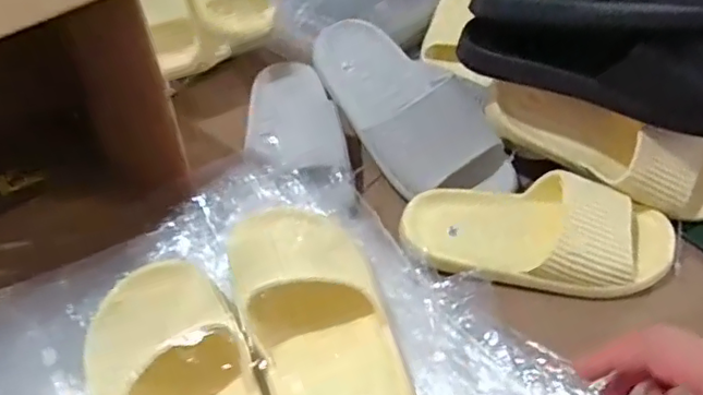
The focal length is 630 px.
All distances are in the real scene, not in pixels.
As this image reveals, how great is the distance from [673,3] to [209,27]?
1.636ft

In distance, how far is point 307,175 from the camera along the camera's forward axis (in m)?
0.606

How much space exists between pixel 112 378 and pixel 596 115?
453mm

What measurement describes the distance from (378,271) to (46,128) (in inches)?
15.27

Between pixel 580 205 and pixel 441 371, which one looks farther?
pixel 580 205

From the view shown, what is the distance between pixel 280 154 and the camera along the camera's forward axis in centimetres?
61.8

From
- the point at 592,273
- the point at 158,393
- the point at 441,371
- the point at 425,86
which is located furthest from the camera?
the point at 425,86

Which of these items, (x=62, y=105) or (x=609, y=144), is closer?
(x=609, y=144)

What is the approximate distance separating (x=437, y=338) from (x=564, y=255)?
0.147 m

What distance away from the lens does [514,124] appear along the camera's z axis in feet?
2.021

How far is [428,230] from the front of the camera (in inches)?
23.28

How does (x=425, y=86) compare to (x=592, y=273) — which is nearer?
(x=592, y=273)

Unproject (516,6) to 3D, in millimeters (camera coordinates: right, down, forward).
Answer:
(149, -172, 569)

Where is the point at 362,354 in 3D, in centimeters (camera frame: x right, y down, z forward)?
(0.8, 10.8, 43.2)

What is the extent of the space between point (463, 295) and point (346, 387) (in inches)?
6.05

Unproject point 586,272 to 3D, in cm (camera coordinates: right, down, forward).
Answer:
(20.8, 6.6, 54.1)

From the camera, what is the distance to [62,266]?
0.536m

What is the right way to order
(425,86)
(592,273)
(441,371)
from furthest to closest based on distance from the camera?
(425,86), (592,273), (441,371)

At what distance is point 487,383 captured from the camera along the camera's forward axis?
1.446ft

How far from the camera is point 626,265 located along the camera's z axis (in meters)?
0.546

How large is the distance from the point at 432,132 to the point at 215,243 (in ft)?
0.784

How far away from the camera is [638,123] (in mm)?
554

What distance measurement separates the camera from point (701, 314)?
55.7 centimetres
